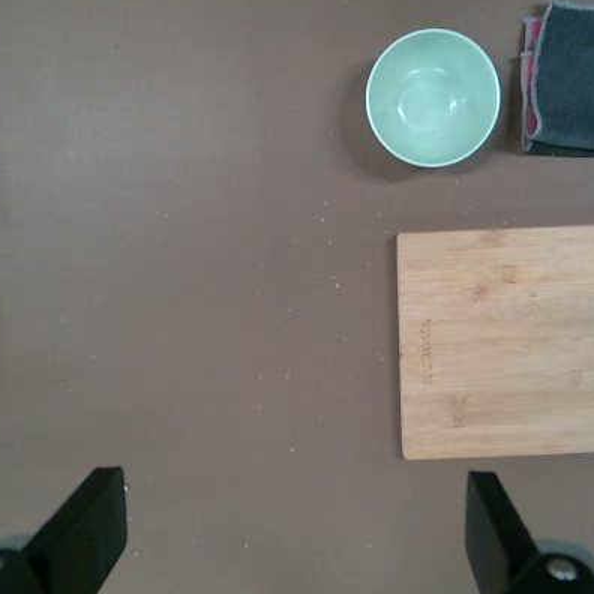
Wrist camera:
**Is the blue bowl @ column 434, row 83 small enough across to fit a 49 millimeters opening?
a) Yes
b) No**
b)

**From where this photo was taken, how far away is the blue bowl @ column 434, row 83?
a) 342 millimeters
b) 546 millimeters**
b)

